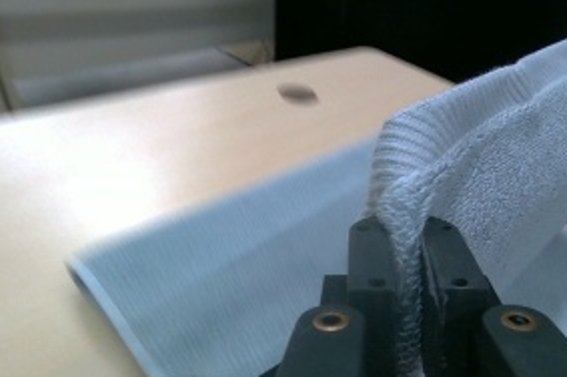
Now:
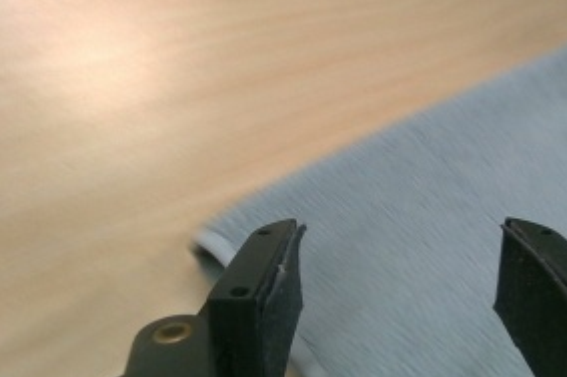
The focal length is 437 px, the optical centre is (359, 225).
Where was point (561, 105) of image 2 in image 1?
hidden
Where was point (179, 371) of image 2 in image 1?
on the gripper
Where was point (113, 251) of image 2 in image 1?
out of view
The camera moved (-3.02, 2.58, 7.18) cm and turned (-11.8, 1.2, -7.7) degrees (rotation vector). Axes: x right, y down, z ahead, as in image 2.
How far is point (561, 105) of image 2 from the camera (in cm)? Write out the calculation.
Match in image 1: hidden, so can't triangulate
Estimated depth ≈ 31.7 cm
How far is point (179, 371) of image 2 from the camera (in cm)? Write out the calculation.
Match in image 1: it moves with the camera, so can't triangulate
Estimated depth ≈ 5.7 cm
